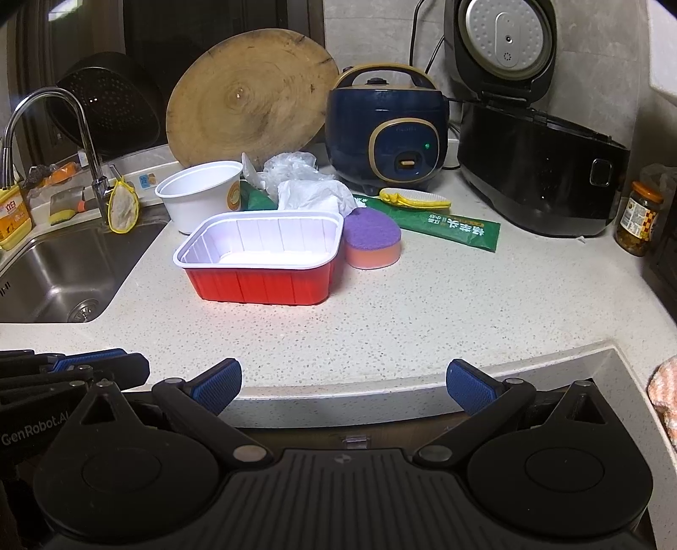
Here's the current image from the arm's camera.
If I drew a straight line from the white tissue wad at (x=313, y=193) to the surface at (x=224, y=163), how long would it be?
8.6 inches
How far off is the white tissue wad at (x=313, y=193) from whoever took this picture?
15.1 inches
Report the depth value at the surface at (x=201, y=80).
20.8 inches
